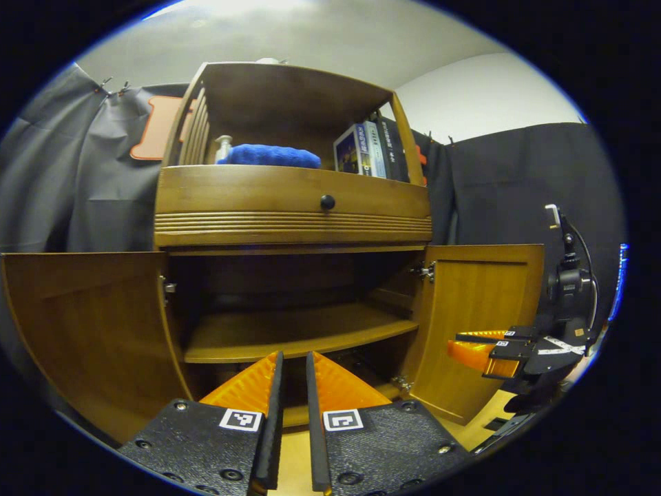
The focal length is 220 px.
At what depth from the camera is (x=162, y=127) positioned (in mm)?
482

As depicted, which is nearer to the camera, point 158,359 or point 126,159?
point 158,359

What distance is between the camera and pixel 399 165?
0.56m

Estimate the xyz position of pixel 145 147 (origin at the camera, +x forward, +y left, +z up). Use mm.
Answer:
(453, 581, 385)

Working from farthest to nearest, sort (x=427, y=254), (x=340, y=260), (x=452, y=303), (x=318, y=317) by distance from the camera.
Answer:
(x=340, y=260)
(x=318, y=317)
(x=427, y=254)
(x=452, y=303)

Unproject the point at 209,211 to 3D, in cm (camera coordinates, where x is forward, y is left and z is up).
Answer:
(28.2, 17.4, 6.1)

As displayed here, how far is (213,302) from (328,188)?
521mm

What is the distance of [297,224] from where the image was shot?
33.5cm

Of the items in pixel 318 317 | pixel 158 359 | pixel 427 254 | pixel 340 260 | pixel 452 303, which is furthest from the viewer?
pixel 340 260

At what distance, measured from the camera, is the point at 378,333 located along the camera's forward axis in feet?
1.43

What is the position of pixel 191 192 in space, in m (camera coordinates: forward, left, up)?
(0.270, 0.202, 0.096)

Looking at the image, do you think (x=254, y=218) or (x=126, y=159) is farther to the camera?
(x=126, y=159)

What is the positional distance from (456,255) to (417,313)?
188mm

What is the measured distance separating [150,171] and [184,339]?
0.57 meters

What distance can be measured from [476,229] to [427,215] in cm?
75.2

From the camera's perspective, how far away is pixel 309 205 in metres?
0.34

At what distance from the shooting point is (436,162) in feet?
3.42

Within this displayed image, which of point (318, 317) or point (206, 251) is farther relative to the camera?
point (318, 317)

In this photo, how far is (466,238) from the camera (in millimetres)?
986

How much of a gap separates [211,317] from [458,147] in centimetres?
148.0

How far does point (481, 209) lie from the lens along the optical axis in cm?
95.1

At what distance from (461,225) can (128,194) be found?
139.3 centimetres

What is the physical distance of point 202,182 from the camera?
27.6cm
